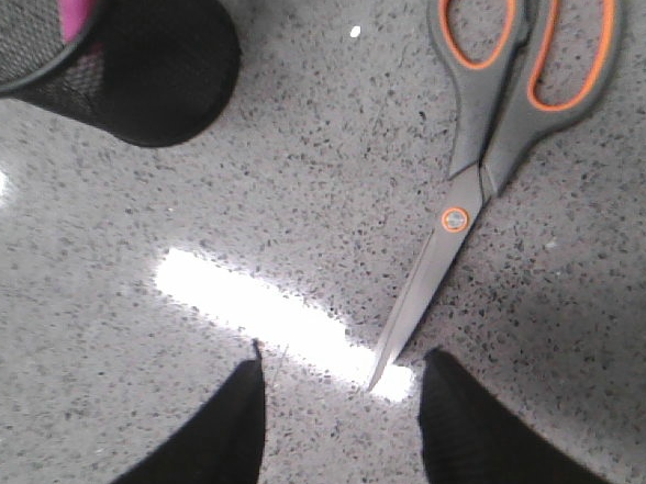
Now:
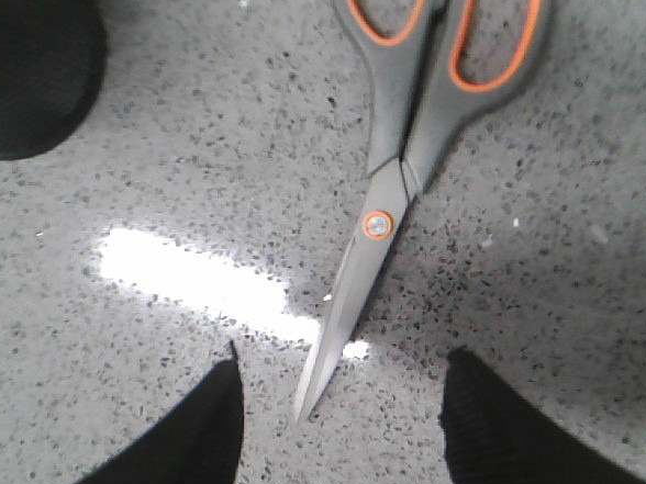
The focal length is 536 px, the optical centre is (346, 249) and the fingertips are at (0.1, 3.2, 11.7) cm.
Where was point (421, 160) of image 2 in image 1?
[498, 167]
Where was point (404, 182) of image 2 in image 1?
[481, 185]
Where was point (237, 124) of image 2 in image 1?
[341, 130]
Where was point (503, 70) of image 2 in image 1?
[574, 96]
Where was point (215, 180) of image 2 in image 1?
[318, 175]
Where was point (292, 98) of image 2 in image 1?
[389, 110]
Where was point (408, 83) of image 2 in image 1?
[490, 102]
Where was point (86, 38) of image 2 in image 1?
[224, 55]
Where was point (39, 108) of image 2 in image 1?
[183, 106]
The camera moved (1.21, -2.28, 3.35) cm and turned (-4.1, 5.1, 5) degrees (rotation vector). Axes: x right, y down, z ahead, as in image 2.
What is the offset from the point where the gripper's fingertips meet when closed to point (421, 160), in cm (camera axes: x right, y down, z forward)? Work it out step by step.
In image 1: (498, 167)
Lens distortion: small
With the camera's turn undone = (498, 167) rotated by (4.1, -5.1, -5) degrees = (440, 118)
Shift in y = 118 − 160 = -42 px
Pixels from centre = 118 − 249 = -131 px
Depth = (focal length × move down − pixels from centre × move ahead) ÷ shift = (536 × (-2.28) − (-131) × 3.35) ÷ (-42) = (-1222.08 − (-438.85)) ÷ (-42) = -783.23 ÷ (-42) = 18.6 cm
Right of the camera = (x − centre x) × depth ÷ focal length = (421 − 346) × 18.6 ÷ 536 = 2.6 cm
Down from the camera = (y − centre y) × depth ÷ focal length = (160 − 249) × 18.6 ÷ 536 = -3.1 cm
Offset = (right, down, depth) − fingertips = (2.6, -3.1, 18.6) − (0.1, 3.2, 11.7) = (2.5, -6.3, 6.9) cm
Would closing now pinch that exact spot? no
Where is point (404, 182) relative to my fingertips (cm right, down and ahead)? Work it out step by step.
In image 1: (481, 185)
Lens distortion: small
With the camera's turn undone = (481, 185) rotated by (4.1, -5.1, -5) degrees = (425, 138)
Shift in y = 138 − 182 = -44 px
Pixels from centre = 138 − 249 = -111 px
Depth = (focal length × move down − pixels from centre × move ahead) ÷ shift = (536 × (-2.28) − (-111) × 3.35) ÷ (-44) = (-1222.08 − (-371.85)) ÷ (-44) = -850.23 ÷ (-44) = 19.3 cm
Right of the camera = (x − centre x) × depth ÷ focal length = (404 − 346) × 19.3 ÷ 536 = 2.1 cm
Down from the camera = (y − centre y) × depth ÷ focal length = (182 − 249) × 19.3 ÷ 536 = -2.4 cm
Offset = (right, down, depth) − fingertips = (2.1, -2.4, 19.3) − (0.1, 3.2, 11.7) = (2.0, -5.6, 7.6) cm
Would closing now pinch that exact spot? no
